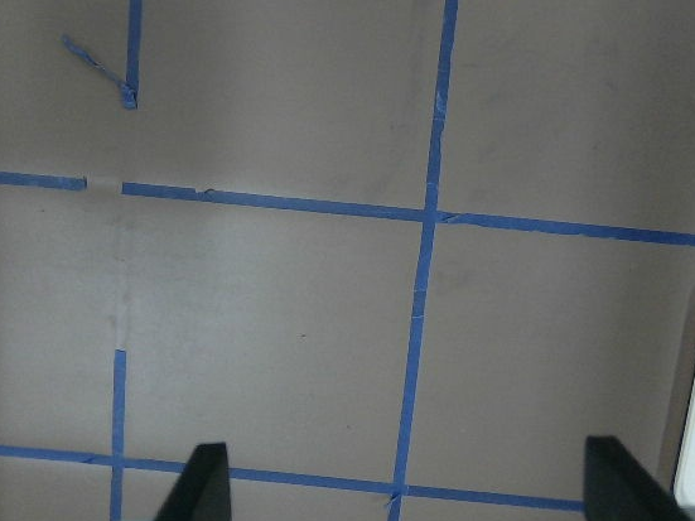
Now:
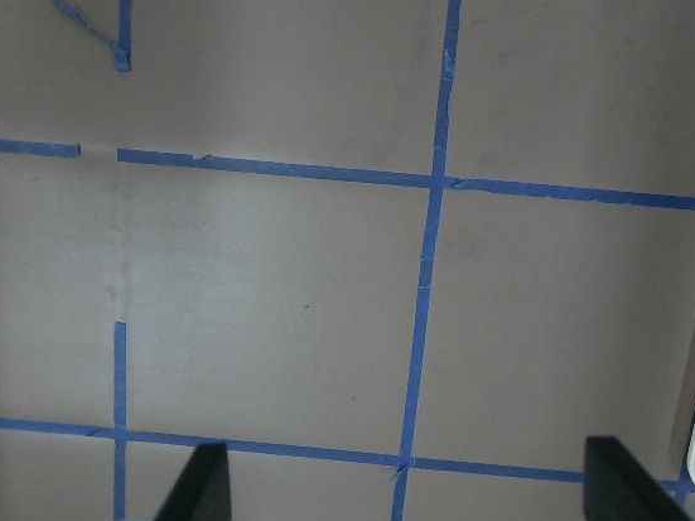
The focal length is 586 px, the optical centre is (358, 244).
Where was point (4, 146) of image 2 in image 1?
[12, 179]
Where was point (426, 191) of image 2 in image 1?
[419, 224]
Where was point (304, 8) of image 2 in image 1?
[304, 51]
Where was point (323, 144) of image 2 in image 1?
[320, 179]
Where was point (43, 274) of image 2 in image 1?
[46, 303]
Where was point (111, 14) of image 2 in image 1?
[120, 55]
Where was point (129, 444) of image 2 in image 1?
[126, 471]
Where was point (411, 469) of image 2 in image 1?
[405, 497]
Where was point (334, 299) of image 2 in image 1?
[330, 329]
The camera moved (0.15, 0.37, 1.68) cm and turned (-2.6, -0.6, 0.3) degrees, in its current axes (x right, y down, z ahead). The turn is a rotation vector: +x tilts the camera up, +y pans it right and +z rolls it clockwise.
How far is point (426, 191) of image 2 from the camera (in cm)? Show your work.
Same point in image 1: (419, 224)
Lens distortion: small
With the camera's turn undone = (419, 224) rotated by (2.6, 0.6, -0.3) degrees = (425, 197)
Disparity in y = 197 - 191 = 6 px, too small to triangulate
Depth ≈ 44.9 cm
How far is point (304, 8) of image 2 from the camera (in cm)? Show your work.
Same point in image 1: (304, 51)
Lens distortion: small
With the camera's turn undone = (304, 51) rotated by (2.6, 0.6, -0.3) degrees = (308, 22)
Disparity in y = 22 - 8 = 14 px
Pixels from centre = 22 - 244 = -222 px
Depth = (focal length * move down - pixels from centre * move ahead) / disparity = (586 * 0.37 - (-222) * 1.68) / 14 = (216.82 - (-372.96)) / 14 = 589.78 / 14 = 42.1 cm
